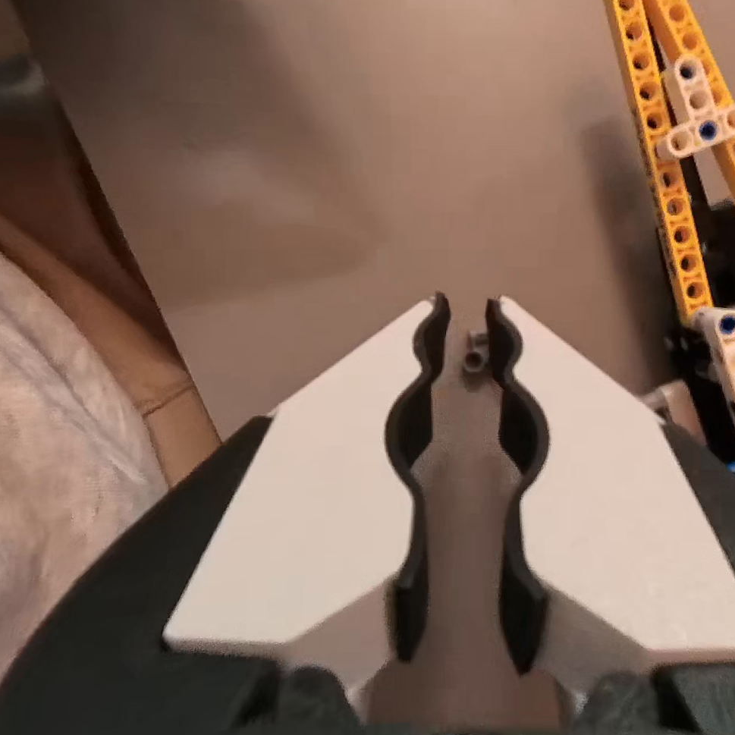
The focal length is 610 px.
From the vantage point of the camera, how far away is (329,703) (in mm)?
60

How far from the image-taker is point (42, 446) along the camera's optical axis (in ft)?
0.563

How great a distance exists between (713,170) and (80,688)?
0.696 ft

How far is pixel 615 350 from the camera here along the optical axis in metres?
0.193

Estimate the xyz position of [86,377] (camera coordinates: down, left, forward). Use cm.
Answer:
(0.3, 8.8, 22.1)

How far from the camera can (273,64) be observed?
211mm

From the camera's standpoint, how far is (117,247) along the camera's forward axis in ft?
0.815

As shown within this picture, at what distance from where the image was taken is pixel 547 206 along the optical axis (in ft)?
0.644

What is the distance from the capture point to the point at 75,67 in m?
0.221

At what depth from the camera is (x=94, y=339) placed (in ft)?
0.782

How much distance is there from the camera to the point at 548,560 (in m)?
0.070

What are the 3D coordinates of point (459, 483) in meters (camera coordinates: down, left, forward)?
(0.038, -0.033, 0.202)

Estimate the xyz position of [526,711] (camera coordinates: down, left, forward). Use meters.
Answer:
(0.114, -0.055, 0.199)
